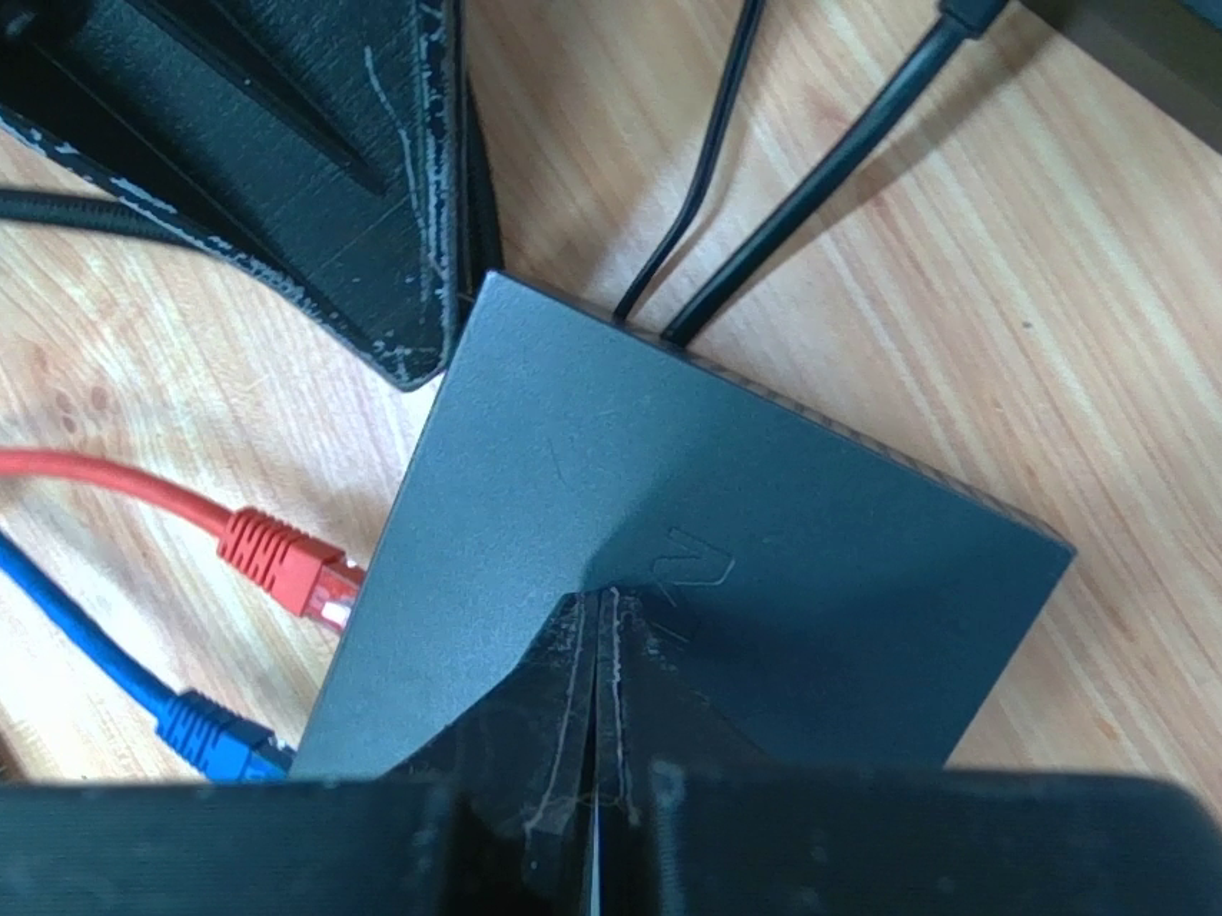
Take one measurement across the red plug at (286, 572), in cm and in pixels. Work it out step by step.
Physical span ≈ 1.3 cm
Edge pixels: (274, 598), (304, 535)
Span in pixels = sqrt((304 - 274)^2 + (598 - 535)^2) = 70 px
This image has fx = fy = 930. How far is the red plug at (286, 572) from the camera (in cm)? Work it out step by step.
Distance from the camera = focal length * physical span / span in pixels = 930 * 1.3 / 70 = 17.3 cm
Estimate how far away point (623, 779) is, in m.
0.08
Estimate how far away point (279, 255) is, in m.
0.14
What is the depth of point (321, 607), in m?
0.18
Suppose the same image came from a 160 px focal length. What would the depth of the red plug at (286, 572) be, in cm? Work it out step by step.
Distance from the camera = focal length * physical span / span in pixels = 160 * 1.3 / 70 = 3.0 cm
